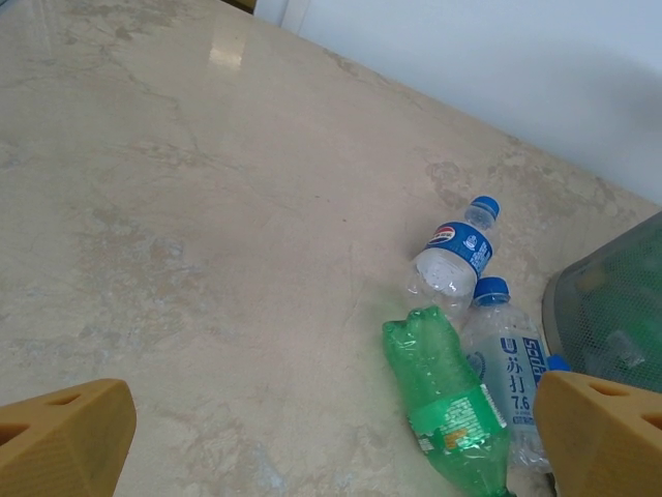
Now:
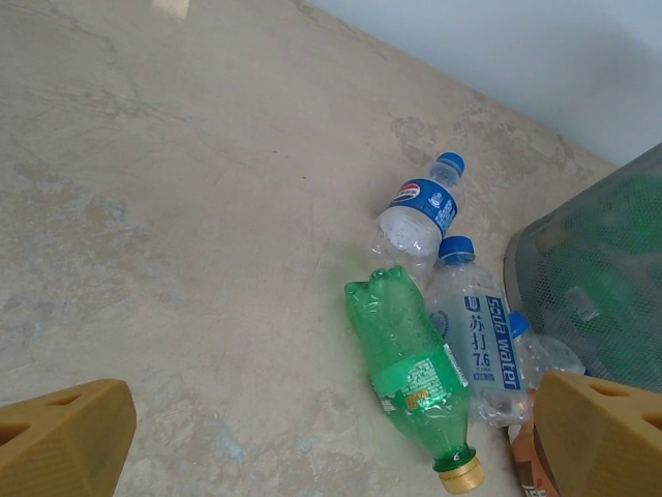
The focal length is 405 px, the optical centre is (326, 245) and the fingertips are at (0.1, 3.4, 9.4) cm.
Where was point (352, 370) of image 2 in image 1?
[389, 408]
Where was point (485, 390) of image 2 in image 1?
[525, 435]
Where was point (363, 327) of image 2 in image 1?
[400, 365]
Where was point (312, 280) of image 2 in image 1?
[351, 318]
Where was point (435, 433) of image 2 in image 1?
[474, 474]
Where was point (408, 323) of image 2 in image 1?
[445, 362]
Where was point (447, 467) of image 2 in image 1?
out of view
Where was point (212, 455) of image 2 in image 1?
[254, 484]
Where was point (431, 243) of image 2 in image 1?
[467, 284]
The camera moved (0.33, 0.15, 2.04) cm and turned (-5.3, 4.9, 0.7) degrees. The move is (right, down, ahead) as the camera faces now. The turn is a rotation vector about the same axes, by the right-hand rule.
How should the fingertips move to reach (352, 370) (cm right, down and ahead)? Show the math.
Match in image 1: (389, 408)
Lens distortion: small
With the camera's turn undone = (389, 408) rotated by (5.3, -4.9, -0.7) degrees = (354, 364)
Disparity in y = 364 − 370 = -6 px, too small to triangulate
Depth ≈ 31.2 cm
Right of the camera = (x − centre x) × depth ÷ focal length = (352 − 326) × 31.2 ÷ 405 = 2.0 cm
Down from the camera = (y − centre y) × depth ÷ focal length = (370 − 245) × 31.2 ÷ 405 = 9.6 cm
Offset = (right, down, depth) − fingertips = (2.0, 9.6, 31.2) − (0.1, 3.4, 9.4) = (1.9, 6.2, 21.8) cm
If I closed now, would that point be between the fingertips? no
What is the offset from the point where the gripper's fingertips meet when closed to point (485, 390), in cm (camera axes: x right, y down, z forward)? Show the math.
Match in image 1: (525, 435)
Lens distortion: small
With the camera's turn undone = (525, 435) rotated by (5.3, -4.9, -0.7) degrees = (479, 383)
Disparity in y = 383 − 390 = -7 px, too small to triangulate
Depth ≈ 29.1 cm
Right of the camera = (x − centre x) × depth ÷ focal length = (485 − 326) × 29.1 ÷ 405 = 11.4 cm
Down from the camera = (y − centre y) × depth ÷ focal length = (390 − 245) × 29.1 ÷ 405 = 10.4 cm
Offset = (right, down, depth) − fingertips = (11.4, 10.4, 29.1) − (0.1, 3.4, 9.4) = (11.3, 7.0, 19.7) cm
If I closed now, would that point be between the fingertips? no
